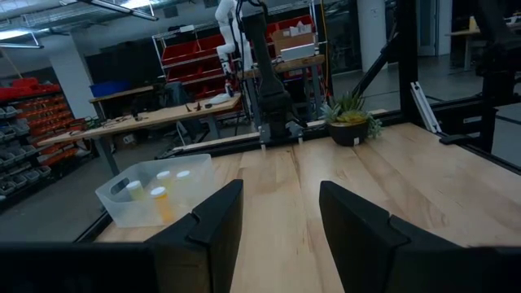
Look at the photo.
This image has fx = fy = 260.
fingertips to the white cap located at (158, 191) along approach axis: 31.3cm
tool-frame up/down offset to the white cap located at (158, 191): 17.3cm down
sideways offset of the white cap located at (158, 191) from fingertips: 19.5cm left
